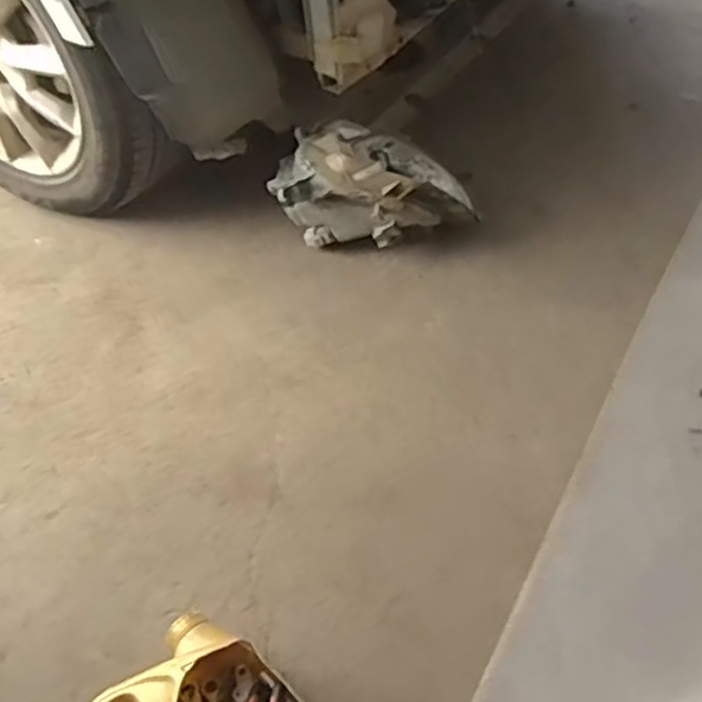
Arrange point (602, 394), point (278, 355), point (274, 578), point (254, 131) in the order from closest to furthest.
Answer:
point (274, 578) < point (602, 394) < point (278, 355) < point (254, 131)

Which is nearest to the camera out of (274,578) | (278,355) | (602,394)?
(274,578)

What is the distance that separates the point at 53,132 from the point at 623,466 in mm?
1198

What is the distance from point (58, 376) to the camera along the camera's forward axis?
4.245ft

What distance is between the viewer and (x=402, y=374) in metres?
1.192

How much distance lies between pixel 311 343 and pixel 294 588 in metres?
0.457

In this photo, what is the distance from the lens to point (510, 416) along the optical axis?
110.4 centimetres

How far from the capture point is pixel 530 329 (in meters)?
1.207

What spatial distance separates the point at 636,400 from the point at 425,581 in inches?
17.20

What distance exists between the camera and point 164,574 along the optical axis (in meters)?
1.002

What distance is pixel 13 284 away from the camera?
1.477m

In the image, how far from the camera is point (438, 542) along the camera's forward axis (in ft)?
3.208

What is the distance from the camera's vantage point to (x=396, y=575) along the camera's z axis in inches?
37.53

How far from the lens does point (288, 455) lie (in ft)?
3.627

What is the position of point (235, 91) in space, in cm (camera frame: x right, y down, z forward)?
(-20.5, -46.3, 137.0)

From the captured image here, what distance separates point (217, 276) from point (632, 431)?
81.6 cm

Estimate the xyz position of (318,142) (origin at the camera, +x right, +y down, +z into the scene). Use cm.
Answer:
(-5.5, -36.3, 132.2)

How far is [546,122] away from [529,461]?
2.982ft

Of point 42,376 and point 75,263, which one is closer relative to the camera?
point 42,376

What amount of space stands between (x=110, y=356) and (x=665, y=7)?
1.658 metres

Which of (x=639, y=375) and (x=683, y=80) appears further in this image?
(x=683, y=80)

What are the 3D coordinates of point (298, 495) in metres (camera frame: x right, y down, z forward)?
(-0.074, 0.207, 1.056)
